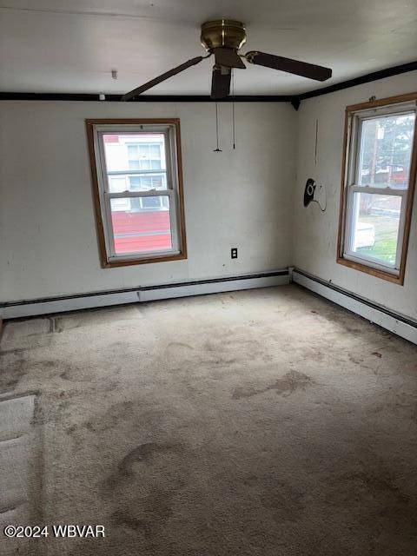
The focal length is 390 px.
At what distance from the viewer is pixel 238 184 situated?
185 inches

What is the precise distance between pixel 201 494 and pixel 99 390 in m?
1.23

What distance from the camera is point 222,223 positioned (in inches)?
187

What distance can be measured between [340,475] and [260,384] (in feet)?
3.08

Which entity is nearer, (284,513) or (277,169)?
(284,513)

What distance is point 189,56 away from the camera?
8.58ft

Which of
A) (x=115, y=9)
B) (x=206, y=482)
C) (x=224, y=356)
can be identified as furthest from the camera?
(x=224, y=356)

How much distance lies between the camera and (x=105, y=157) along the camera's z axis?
4.23 metres

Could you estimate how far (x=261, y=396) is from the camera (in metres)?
2.77

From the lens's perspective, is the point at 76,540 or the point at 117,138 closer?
the point at 76,540

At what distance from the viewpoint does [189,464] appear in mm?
2176

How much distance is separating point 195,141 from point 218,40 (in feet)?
8.04

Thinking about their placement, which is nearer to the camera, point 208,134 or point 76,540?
point 76,540

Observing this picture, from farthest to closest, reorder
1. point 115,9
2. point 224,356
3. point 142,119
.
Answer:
point 142,119 → point 224,356 → point 115,9

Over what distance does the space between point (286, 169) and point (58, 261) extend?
2.89m

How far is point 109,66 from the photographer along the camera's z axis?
2801 mm

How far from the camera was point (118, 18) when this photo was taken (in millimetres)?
1827

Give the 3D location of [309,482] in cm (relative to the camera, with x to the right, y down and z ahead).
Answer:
(52, 105, 203)

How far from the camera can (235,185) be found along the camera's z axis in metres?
4.70

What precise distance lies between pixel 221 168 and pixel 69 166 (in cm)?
168

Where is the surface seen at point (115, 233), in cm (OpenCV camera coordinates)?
(-105, -51, 448)

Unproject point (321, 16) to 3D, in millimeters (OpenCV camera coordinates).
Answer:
(553, -1272, 1917)

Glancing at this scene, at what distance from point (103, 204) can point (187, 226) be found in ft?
3.18
